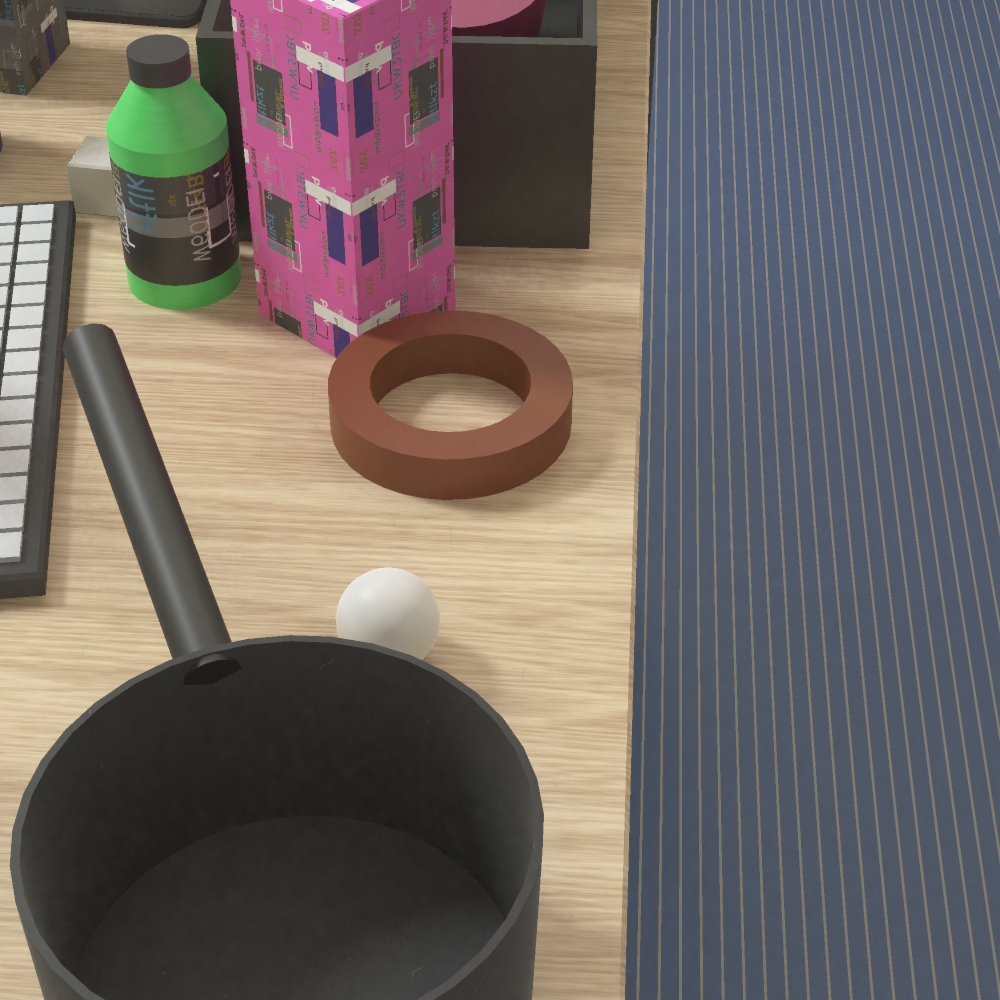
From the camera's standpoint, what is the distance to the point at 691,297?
2.430m

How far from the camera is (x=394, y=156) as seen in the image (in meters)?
0.914

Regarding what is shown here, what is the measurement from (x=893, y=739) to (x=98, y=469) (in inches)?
44.88

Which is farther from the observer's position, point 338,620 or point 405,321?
point 405,321

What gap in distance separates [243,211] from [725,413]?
50.12 inches

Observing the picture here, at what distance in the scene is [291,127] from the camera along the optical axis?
2.981 ft

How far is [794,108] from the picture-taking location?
2784 millimetres

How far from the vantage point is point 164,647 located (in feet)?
2.705

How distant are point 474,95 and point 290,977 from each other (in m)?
0.484

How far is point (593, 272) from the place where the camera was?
103.7 cm

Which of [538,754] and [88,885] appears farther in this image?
[538,754]

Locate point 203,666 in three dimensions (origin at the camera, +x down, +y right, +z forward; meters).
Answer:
(0.058, -0.104, 0.688)

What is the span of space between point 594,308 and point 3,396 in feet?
0.982

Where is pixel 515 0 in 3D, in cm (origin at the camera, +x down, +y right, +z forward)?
(-25.6, 0.8, 101.0)

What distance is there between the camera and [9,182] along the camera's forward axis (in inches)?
43.39

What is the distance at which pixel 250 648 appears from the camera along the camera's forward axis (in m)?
0.693

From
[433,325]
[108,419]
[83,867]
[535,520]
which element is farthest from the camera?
[433,325]
